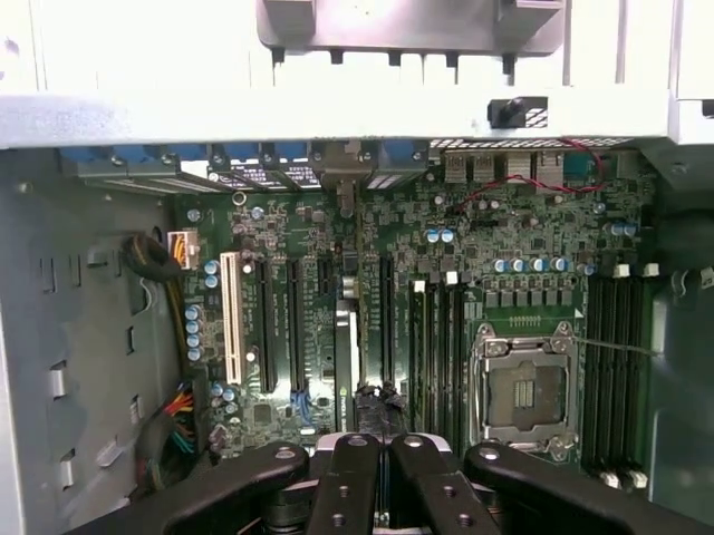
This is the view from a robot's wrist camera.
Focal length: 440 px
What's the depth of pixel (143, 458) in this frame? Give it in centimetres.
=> about 23.3 centimetres
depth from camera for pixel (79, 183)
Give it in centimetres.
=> about 19.2 centimetres
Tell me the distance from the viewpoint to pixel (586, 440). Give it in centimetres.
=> about 31.1 centimetres
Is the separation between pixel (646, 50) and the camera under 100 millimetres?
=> no
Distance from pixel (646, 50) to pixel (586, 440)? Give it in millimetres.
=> about 279 millimetres
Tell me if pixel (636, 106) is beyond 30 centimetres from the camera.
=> no
